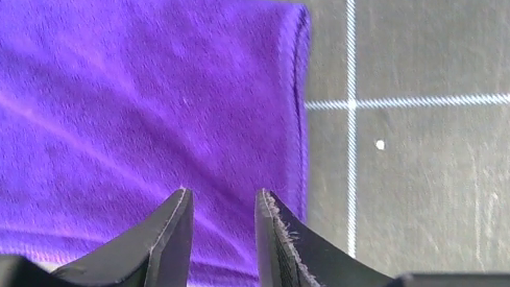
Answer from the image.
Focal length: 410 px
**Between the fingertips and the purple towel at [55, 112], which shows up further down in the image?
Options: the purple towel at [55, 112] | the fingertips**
the fingertips

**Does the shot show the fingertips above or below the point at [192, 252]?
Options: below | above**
above

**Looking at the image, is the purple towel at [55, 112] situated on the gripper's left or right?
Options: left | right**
left

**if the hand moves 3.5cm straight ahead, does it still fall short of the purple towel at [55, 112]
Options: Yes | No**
Yes

